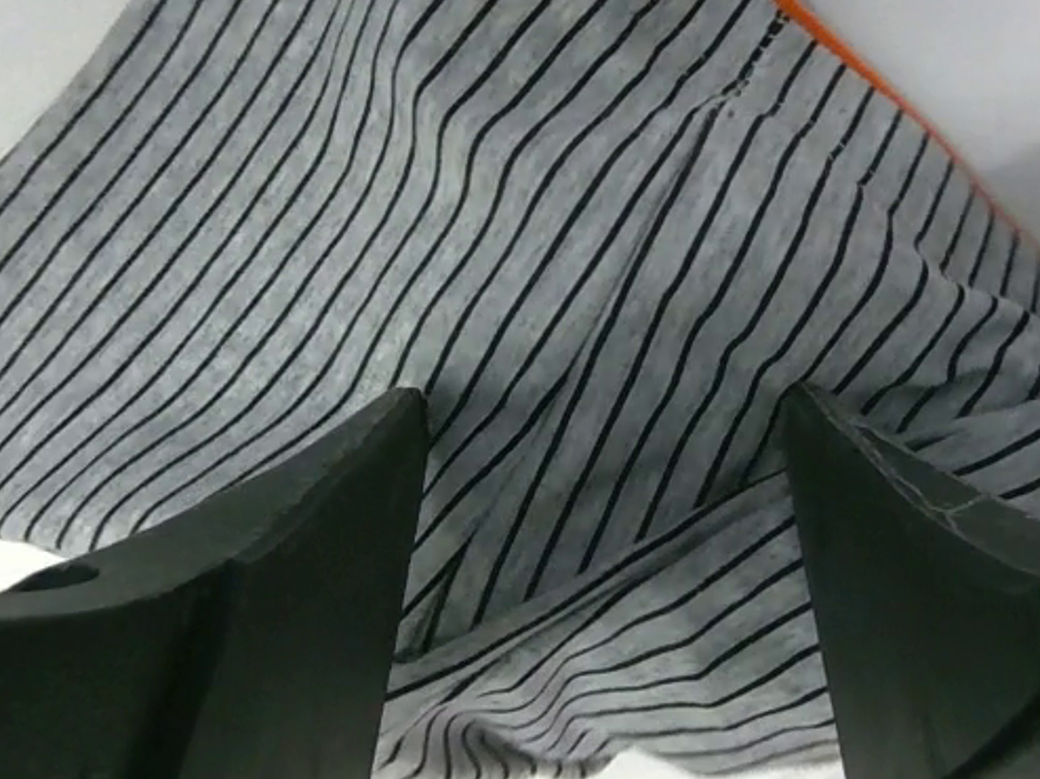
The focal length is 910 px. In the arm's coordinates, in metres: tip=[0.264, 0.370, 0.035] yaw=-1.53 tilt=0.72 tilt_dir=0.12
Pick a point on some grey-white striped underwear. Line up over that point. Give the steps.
Grey-white striped underwear: pixel (457, 152)
Where the gripper would land: (606, 392)
Gap right in the image ~ -0.025 m
Gap up in the image ~ 0.041 m
Image right, in the arm's axes = (cos(yaw), sin(yaw)) = (cos(-1.53), sin(-1.53)) = (0.041, -0.999)
Image up, in the arm's axes = (-sin(yaw), cos(yaw)) = (0.999, 0.041)
Move = gap right * image right + gap up * image up = -0.025 * (0.041, -0.999) + 0.041 * (0.999, 0.041) = (0.040, 0.027) m
Target = tip + move = (0.264, 0.370) + (0.040, 0.027) = (0.304, 0.397) m
Distance to move = sqrt(0.040**2 + 0.027**2) = 0.048 m
Lined up before moving (within 0.02 m)? 0.048 >= 0.02, so no
